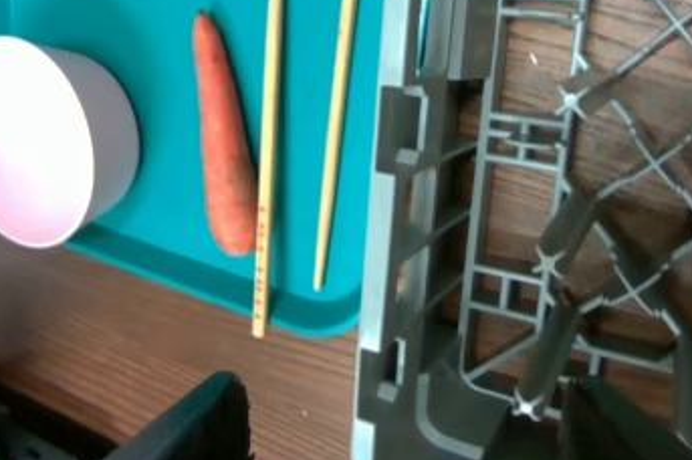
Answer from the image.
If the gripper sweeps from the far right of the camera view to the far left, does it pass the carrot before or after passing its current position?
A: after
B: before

A: after

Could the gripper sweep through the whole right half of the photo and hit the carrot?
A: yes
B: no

B: no

